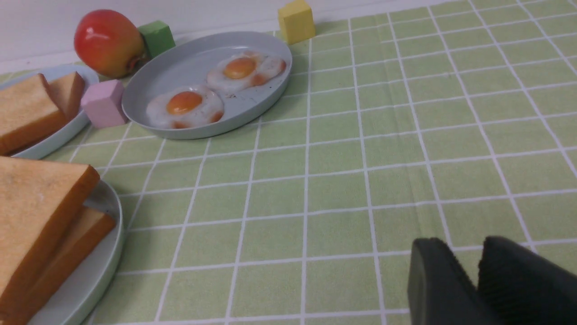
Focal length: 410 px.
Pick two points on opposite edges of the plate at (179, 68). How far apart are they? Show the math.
Physical size ~ 18.5 cm
Edge pixels: (125, 114), (291, 58)
Apparent size = sqrt((291 - 125)**2 + (114 - 58)**2) = 175 px
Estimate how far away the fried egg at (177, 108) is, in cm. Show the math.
Physical size ~ 8.0 cm
Edge pixels: (146, 114), (222, 101)
Apparent size = sqrt((222 - 146)**2 + (114 - 101)**2) = 77 px
Depth = focal length * physical size / apparent size = 410 * 8.0 / 77 = 42.6 cm
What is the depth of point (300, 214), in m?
0.309
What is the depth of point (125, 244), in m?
0.319
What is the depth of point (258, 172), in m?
0.349
